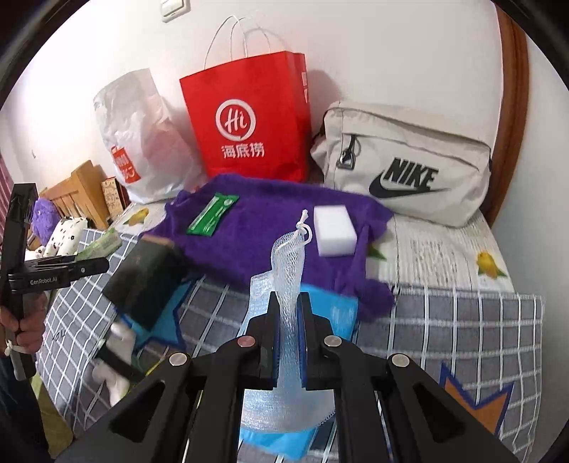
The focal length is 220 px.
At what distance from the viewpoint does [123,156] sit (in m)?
0.35

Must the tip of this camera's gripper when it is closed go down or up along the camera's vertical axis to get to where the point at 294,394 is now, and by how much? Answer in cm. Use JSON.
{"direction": "down", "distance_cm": 5.0}

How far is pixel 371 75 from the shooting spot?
334 mm

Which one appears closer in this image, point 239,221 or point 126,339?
point 126,339

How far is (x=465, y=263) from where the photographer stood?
260 millimetres

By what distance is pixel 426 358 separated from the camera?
18.0cm

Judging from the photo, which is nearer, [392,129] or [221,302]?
[221,302]

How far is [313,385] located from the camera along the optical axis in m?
0.06

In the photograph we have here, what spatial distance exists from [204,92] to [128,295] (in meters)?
0.37

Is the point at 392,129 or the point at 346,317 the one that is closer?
the point at 346,317

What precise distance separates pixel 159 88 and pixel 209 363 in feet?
2.23

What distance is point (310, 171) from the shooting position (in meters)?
0.44

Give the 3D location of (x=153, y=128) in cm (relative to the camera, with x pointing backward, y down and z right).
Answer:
(-35.0, -23.9, -28.5)

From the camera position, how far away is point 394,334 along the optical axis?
0.682 feet

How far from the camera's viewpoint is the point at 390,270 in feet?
0.91

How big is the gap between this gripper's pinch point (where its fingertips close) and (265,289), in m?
0.02

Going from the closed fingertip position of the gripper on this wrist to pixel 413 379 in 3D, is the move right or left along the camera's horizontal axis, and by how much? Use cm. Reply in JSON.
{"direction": "right", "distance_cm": 3.8}

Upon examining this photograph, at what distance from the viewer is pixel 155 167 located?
39.1 cm

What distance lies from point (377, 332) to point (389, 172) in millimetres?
243

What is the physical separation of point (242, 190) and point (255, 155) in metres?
0.08

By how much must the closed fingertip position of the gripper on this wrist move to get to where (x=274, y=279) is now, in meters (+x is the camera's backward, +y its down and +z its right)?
(-0.010, -0.013, -0.011)

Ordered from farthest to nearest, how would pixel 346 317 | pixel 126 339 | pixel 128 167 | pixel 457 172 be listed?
pixel 128 167 → pixel 457 172 → pixel 126 339 → pixel 346 317

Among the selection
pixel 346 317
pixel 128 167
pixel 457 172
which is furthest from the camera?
pixel 128 167

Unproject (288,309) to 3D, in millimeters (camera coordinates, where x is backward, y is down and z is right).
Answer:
(-127, 40, 0)

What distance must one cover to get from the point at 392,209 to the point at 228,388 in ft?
1.21

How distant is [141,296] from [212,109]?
1.137ft

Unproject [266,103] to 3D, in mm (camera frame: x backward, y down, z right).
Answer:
(-319, -237, -39)
